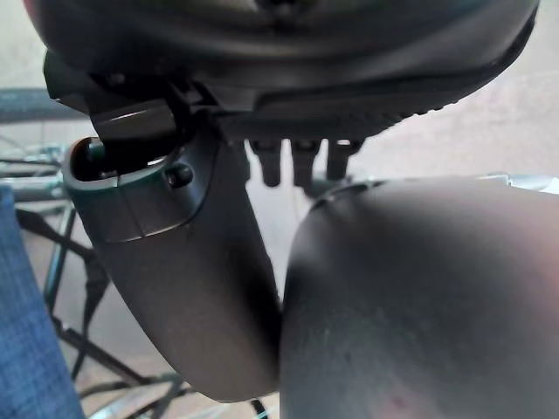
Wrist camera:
[request] What is the distance between the spot at [229, 367] and the spot at [372, 305], measured point to point in centimeters? Return JSON.
[reply] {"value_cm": 4.8}
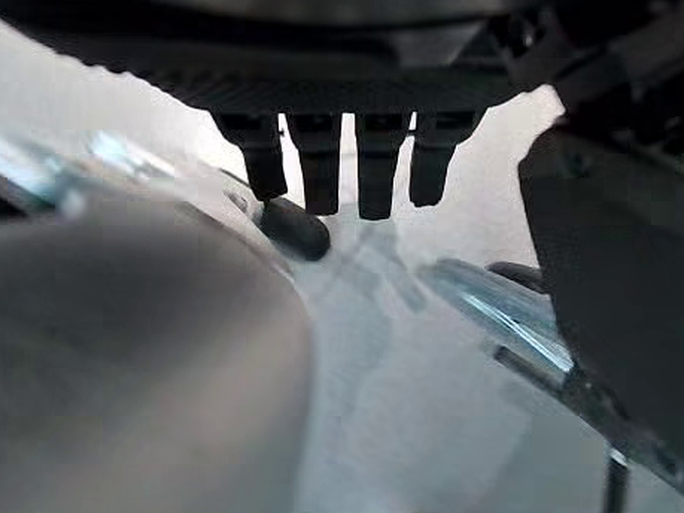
[request] What is the distance between the spot at [397, 479] and the spot at [82, 184], measured point to point in centimeters? Return JSON.
[reply] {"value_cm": 63.2}
